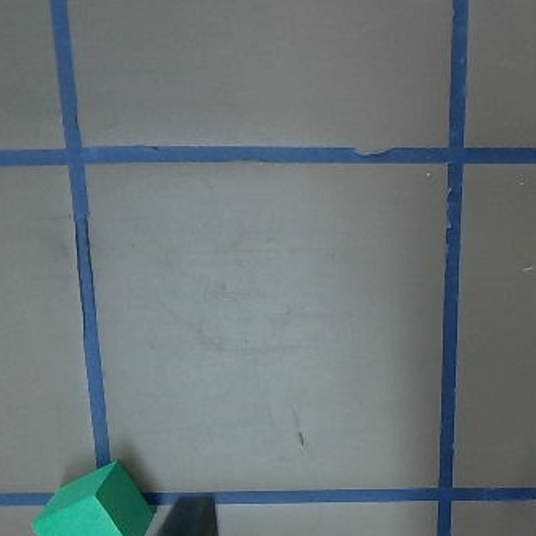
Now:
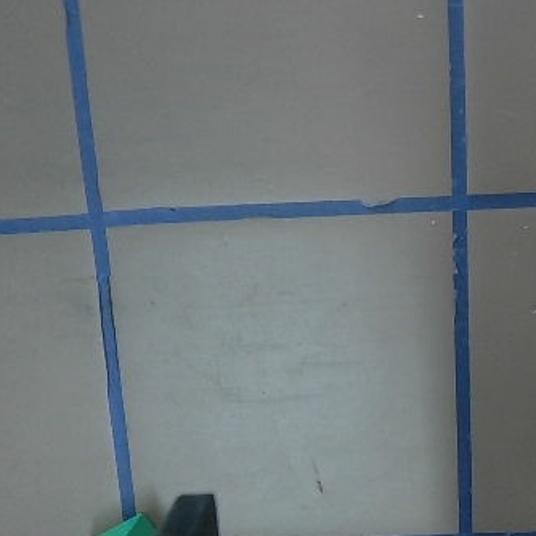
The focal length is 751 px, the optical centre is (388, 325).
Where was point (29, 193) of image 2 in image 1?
[2, 123]
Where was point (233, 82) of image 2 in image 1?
[225, 15]
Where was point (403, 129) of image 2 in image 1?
[402, 75]
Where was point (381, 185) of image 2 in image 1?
[376, 133]
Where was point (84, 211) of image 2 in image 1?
[61, 145]
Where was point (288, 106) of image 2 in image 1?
[282, 44]
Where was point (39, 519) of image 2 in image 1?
[8, 465]
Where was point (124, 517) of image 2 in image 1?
[98, 464]
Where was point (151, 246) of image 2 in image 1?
[133, 186]
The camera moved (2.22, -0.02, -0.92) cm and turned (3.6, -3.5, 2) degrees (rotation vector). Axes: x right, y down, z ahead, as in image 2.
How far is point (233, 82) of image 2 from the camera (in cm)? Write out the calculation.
Same point in image 1: (225, 15)
Lens distortion: small
With the camera's turn undone = (225, 15) rotated by (-3.6, 3.5, -2) degrees = (266, 77)
Shift in x = 266 - 233 = 33 px
Pixels from centre = 266 - 388 = -122 px
Depth = (focal length * move right - pixels from centre * move ahead) / shift = (751 * 2.22 - (-122) * (-0.92)) / 33 = (1667.22 - 112.24) / 33 = 1554.98 / 33 = 47.1 cm
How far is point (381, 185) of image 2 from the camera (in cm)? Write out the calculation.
Same point in image 1: (376, 133)
Lens distortion: small
With the camera's turn undone = (376, 133) rotated by (-3.6, 3.5, -2) degrees = (416, 182)
Shift in x = 416 - 381 = 35 px
Pixels from centre = 416 - 388 = 28 px
Depth = (focal length * move right - pixels from centre * move ahead) / shift = (751 * 2.22 - 28 * (-0.92)) / 35 = (1667.22 - (-25.76)) / 35 = 1692.98 / 35 = 48.4 cm
